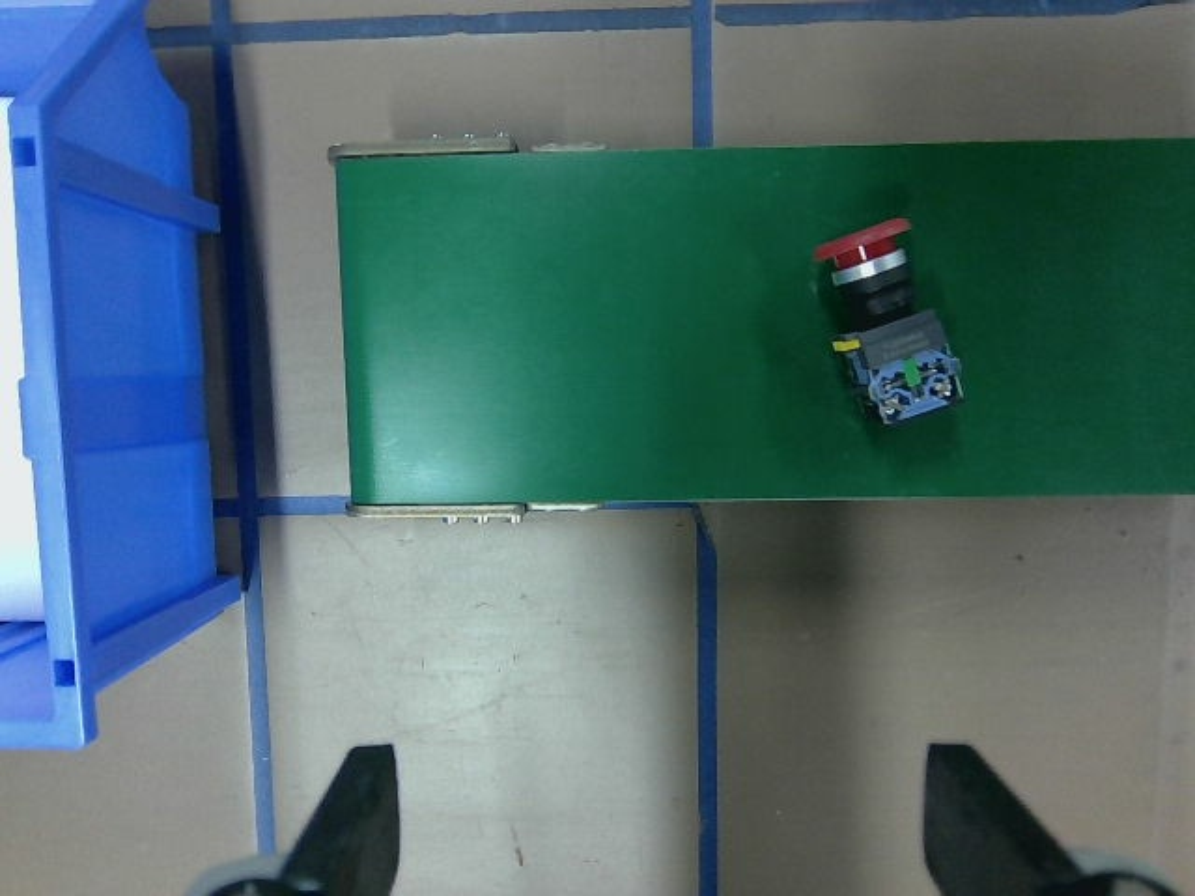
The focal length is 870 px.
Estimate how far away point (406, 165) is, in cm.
38.0
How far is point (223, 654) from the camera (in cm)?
47.6
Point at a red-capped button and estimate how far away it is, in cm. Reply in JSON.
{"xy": [856, 247], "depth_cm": 36.8}
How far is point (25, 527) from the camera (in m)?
0.440
